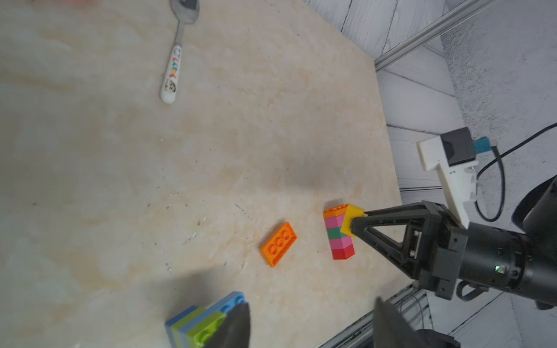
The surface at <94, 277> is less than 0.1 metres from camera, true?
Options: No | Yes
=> No
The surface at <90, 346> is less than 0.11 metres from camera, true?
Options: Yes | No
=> No
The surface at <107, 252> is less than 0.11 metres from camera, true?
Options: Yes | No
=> No
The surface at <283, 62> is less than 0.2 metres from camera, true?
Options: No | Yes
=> No
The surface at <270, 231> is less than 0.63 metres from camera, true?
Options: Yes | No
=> Yes
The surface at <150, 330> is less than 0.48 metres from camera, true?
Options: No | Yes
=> Yes
